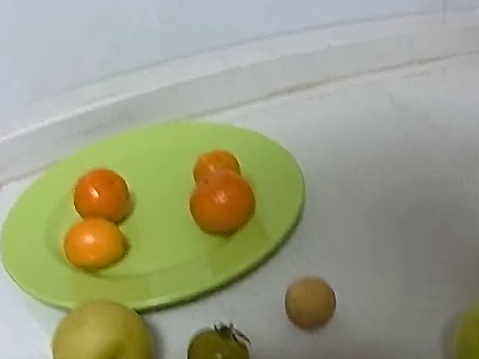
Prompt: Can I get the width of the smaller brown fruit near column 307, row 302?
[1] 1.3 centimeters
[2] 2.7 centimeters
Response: 2

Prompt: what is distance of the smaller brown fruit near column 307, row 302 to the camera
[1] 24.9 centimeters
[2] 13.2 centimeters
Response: 1

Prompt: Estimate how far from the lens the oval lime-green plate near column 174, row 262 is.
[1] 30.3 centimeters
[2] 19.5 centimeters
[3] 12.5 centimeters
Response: 1

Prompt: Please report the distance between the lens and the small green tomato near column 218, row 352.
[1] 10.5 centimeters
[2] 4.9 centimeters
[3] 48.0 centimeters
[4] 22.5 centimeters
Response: 4

